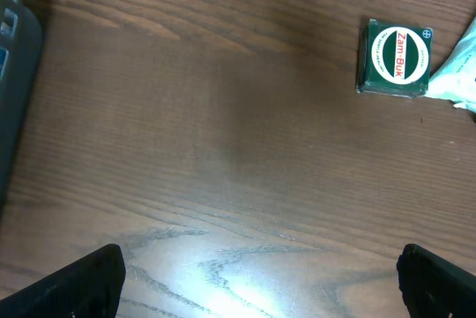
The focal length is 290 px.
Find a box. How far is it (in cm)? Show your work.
Location: (394, 53)
Edges: (358, 55), (429, 62)
Apparent size = sqrt((429 - 358)**2 + (62 - 55)**2) = 71 px
True size ~ 6.4 cm
Distance = focal length * true size / apparent size = 290 * 6.4 / 71 = 26.1 cm
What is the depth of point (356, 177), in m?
0.28
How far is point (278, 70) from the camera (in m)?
0.29
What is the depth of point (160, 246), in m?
0.27
